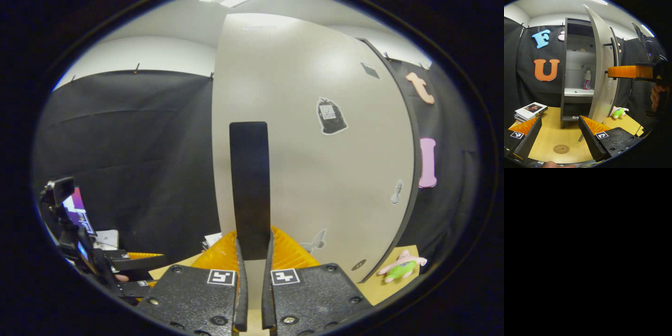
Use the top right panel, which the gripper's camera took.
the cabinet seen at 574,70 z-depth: 25 inches
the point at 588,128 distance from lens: 4 inches
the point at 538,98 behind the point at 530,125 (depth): 25 inches
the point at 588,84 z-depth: 22 inches
